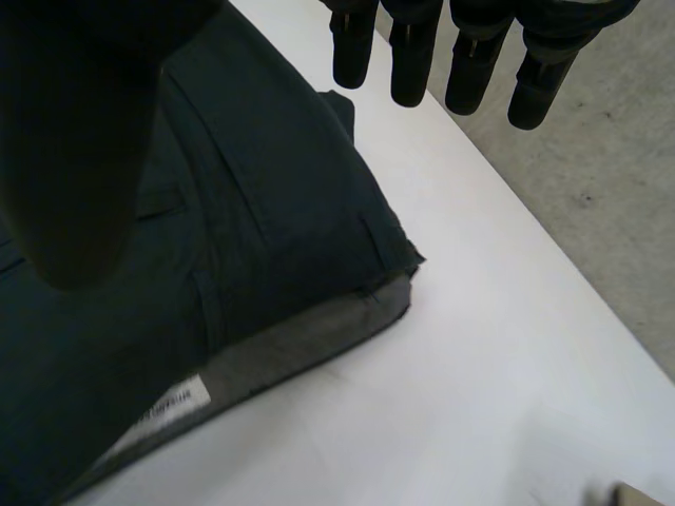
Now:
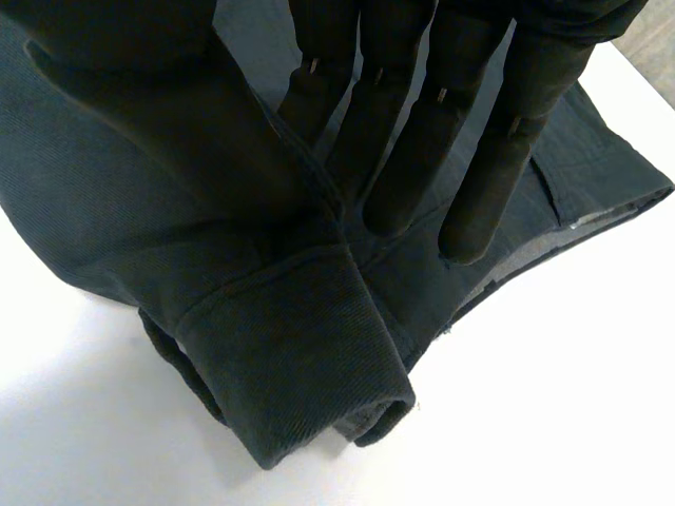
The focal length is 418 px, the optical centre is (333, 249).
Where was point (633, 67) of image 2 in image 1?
[472, 142]
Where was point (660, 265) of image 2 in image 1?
[421, 335]
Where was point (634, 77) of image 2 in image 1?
[469, 151]
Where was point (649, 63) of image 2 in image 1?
[482, 139]
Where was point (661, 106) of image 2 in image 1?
[490, 177]
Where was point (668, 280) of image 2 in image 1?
[425, 348]
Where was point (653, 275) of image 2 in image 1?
[411, 345]
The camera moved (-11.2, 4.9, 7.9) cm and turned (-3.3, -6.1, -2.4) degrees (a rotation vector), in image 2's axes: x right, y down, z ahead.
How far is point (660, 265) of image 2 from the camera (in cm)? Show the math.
Match in image 1: (421, 335)
Lens distortion: small
Corrected for the turn = (421, 335) rotated by (3.3, 6.1, 2.4) degrees = (464, 317)
Shift in x = 464 - 660 = -196 px
Pixels from centre = 464 - 333 = 131 px
Depth = (focal length * move right - pixels from centre * move ahead) / shift = (418 * (-11.2) - 131 * 7.9) / (-196) = (-4681.6 - 1034.9) / (-196) = -5716.5 / (-196) = 29.2 cm
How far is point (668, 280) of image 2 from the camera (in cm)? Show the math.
Match in image 1: (425, 348)
Lens distortion: small
Corrected for the turn = (425, 348) rotated by (3.3, 6.1, 2.4) degrees = (468, 330)
Shift in x = 468 - 668 = -200 px
Pixels from centre = 468 - 333 = 135 px
Depth = (focal length * move right - pixels from centre * move ahead) / shift = (418 * (-11.2) - 135 * 7.9) / (-200) = (-4681.6 - 1066.5) / (-200) = -5748.1 / (-200) = 28.7 cm
